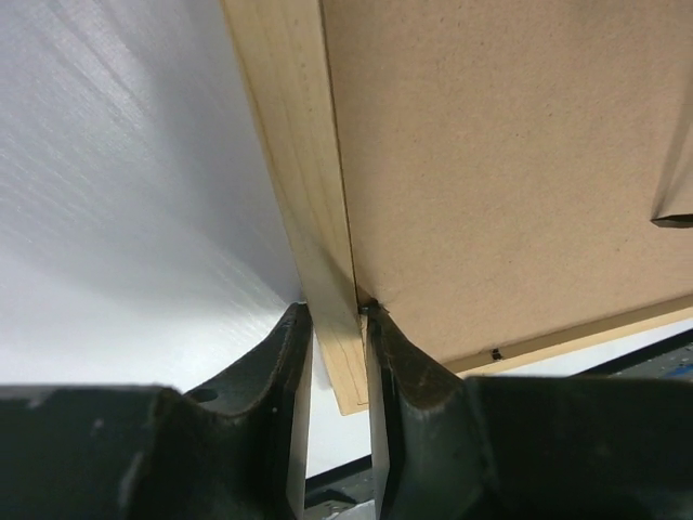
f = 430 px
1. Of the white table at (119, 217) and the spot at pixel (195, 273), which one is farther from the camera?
The spot at pixel (195, 273) is the more distant one.
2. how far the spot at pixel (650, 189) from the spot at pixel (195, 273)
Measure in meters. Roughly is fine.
Around 0.15 m, point to point.
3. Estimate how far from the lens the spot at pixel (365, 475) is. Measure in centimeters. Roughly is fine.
Roughly 6 cm.
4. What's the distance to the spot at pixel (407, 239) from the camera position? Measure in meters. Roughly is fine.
Estimated at 0.13 m.
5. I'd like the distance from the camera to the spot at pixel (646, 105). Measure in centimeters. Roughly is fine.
It's roughly 11 cm from the lens.
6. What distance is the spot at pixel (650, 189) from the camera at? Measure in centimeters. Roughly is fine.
Estimated at 14 cm.
